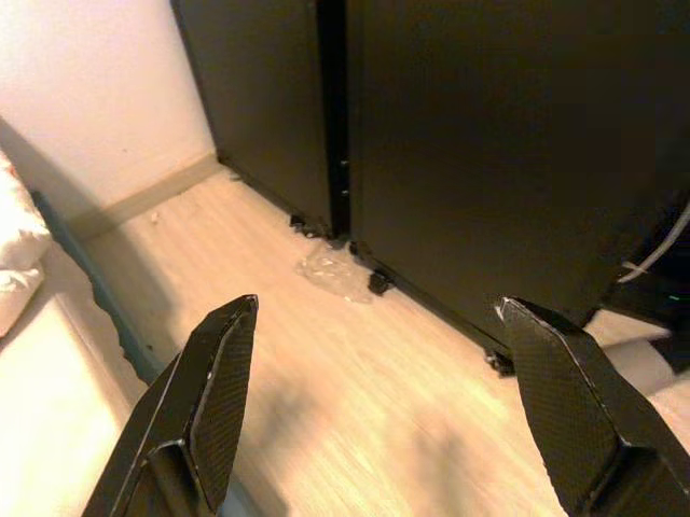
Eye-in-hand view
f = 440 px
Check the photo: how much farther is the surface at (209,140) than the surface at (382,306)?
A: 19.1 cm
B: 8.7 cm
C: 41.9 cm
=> A
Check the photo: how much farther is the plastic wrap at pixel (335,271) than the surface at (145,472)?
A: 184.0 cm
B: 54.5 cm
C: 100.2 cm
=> C
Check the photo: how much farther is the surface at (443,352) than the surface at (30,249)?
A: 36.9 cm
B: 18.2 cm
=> A
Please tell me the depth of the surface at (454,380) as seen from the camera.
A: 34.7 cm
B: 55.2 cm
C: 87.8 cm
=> C
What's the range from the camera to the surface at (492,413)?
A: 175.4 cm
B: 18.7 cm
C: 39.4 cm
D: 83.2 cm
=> D
